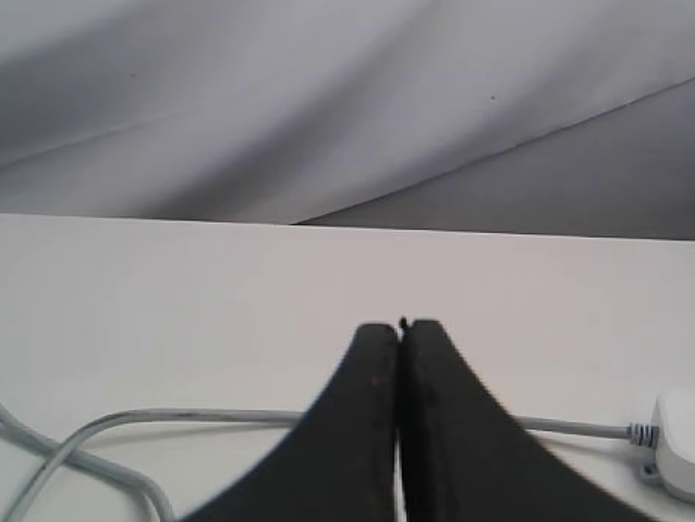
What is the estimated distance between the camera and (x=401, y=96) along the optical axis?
0.916m

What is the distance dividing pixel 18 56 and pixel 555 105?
63.5 centimetres

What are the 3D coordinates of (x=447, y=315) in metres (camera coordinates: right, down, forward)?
(0.077, 0.042, 0.572)

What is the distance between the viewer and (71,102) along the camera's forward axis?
858 mm

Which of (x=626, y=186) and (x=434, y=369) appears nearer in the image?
(x=434, y=369)

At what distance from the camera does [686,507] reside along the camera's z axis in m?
0.402

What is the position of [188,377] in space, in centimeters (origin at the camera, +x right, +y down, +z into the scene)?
(-10.3, 7.5, 50.1)

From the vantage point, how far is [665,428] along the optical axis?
41.6 centimetres

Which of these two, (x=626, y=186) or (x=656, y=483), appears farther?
(x=626, y=186)

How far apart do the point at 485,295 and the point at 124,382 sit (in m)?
0.280

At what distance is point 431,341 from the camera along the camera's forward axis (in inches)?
4.28

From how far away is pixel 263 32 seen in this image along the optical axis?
85.1 cm

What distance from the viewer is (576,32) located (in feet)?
2.931

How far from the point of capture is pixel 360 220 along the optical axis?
100.4 centimetres

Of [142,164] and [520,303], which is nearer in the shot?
[520,303]

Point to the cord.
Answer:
[200, 416]

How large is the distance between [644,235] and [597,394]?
0.589 m

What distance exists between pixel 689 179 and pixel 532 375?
604 mm
